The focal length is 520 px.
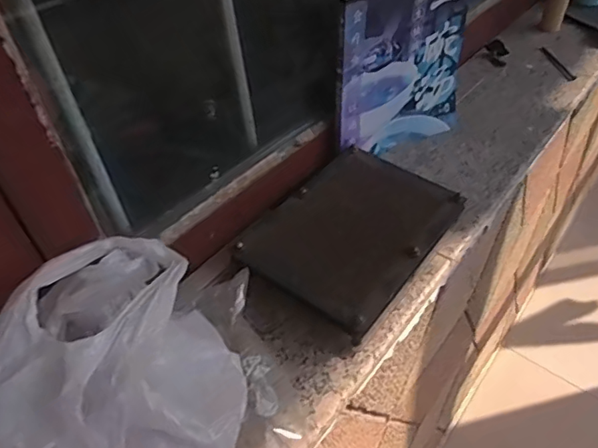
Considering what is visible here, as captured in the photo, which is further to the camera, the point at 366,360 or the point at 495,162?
the point at 495,162

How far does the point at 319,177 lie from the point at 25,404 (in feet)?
1.084

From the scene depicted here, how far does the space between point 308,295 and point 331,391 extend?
82 millimetres

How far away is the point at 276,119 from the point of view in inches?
30.21

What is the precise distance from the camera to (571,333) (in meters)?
1.576

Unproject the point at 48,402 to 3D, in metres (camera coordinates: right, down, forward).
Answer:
(-0.127, 0.091, 0.291)

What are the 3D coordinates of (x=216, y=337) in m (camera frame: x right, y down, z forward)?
(-0.054, 0.076, 0.365)

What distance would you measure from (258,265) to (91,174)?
153 millimetres

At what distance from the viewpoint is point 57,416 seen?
29.3cm

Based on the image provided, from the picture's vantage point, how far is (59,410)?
11.56 inches

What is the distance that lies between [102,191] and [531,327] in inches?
61.38

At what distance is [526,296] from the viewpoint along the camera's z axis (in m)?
1.650

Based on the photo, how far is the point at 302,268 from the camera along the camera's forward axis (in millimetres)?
474

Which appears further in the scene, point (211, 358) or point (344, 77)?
point (344, 77)

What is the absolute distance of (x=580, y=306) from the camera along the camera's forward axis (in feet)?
5.036

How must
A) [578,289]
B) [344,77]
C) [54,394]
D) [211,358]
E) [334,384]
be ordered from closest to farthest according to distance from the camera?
1. [54,394]
2. [211,358]
3. [334,384]
4. [344,77]
5. [578,289]

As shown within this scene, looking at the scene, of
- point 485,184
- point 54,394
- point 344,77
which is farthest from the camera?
point 485,184

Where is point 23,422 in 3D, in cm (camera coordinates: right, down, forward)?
(-13.7, 10.0, 28.9)

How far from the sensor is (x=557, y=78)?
0.751 meters

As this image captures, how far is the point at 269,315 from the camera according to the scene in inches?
18.86

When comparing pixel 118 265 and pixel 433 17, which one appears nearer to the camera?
pixel 118 265

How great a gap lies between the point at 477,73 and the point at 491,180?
0.276 meters

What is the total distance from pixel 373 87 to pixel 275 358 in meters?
0.299
